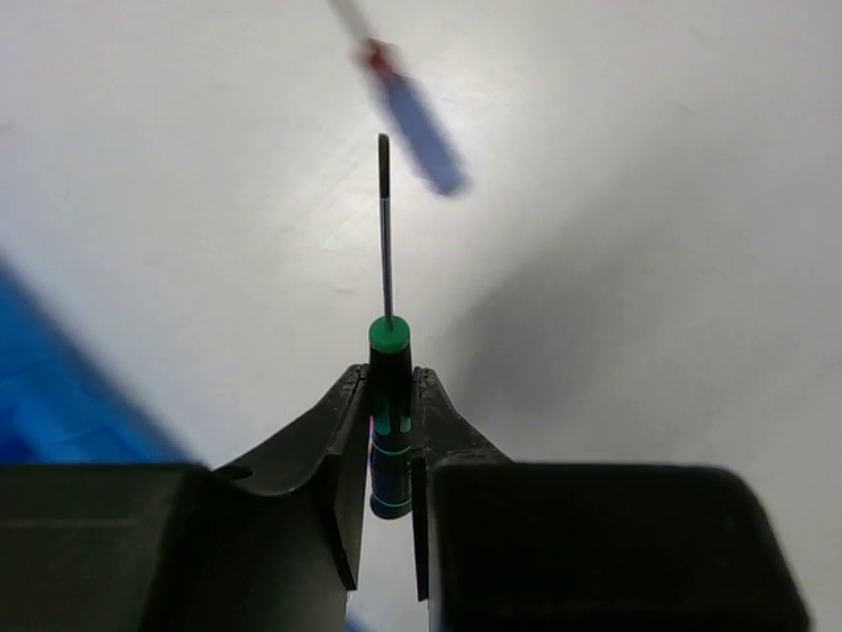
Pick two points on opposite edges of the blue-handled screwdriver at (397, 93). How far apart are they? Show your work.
Real size ≈ 1.9 cm
Edge pixels: (380, 105), (415, 83)
Size in the image = √((415 − 380)² + (105 − 83)²) = 41 px
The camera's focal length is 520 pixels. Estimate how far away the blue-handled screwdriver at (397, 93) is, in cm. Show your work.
Depth = focal length × real size / size in the image = 520 × 1.9 / 41 = 24.1 cm
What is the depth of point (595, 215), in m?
0.24
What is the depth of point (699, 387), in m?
0.26
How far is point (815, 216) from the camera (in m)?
0.23
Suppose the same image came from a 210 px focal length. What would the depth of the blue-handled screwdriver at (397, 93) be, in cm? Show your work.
Depth = focal length × real size / size in the image = 210 × 1.9 / 41 = 9.7 cm
